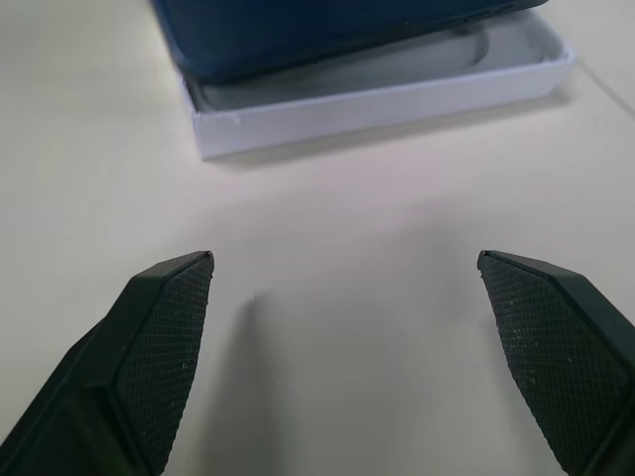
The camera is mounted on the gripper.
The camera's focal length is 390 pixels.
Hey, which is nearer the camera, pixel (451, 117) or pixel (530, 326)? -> Pixel (530, 326).
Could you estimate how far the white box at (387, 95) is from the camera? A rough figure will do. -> Approximately 15 cm.
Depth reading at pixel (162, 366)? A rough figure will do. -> Approximately 7 cm.
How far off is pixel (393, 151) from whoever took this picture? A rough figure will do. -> Approximately 16 cm.
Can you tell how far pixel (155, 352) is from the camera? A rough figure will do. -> Approximately 7 cm.
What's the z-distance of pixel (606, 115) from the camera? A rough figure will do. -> Approximately 18 cm.
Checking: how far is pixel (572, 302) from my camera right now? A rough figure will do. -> Approximately 7 cm.
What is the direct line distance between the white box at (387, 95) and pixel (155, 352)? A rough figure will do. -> Approximately 13 cm.
